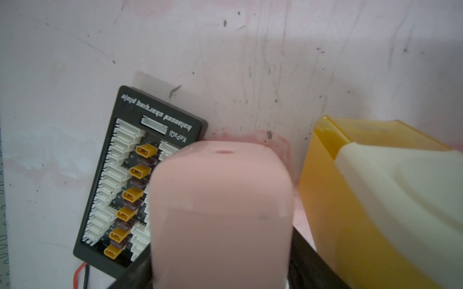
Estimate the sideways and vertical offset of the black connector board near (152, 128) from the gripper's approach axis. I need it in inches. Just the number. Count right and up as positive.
(-2.2, 1.6)
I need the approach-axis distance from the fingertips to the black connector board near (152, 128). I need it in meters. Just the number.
0.047
